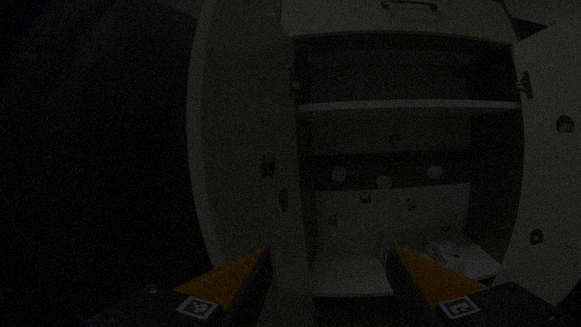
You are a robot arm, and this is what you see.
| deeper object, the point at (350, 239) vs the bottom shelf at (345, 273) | point at (350, 239) |
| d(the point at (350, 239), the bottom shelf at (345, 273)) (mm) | 181 |
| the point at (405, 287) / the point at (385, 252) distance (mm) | 518 |
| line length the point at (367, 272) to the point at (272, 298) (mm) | 377 |
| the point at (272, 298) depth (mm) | 234 |
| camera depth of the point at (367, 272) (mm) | 510 |
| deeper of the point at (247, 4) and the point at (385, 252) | point at (385, 252) |
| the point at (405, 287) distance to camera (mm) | 90 |
